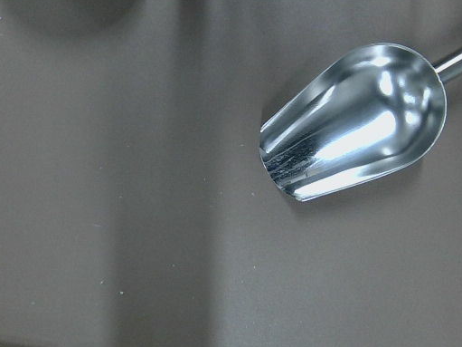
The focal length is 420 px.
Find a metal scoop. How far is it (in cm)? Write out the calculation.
Position in the image: (358, 120)
Endpoints: (388, 43), (427, 152)
Apparent size = √((427 - 388)² + (152 - 43)²) = 116 px
True size ≈ 8.8 cm
Depth = focal length · true size / apparent size = 420 · 8.8 / 116 = 31.9 cm
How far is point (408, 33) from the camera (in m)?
0.356
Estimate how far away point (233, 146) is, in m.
0.362
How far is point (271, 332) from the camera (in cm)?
36.3
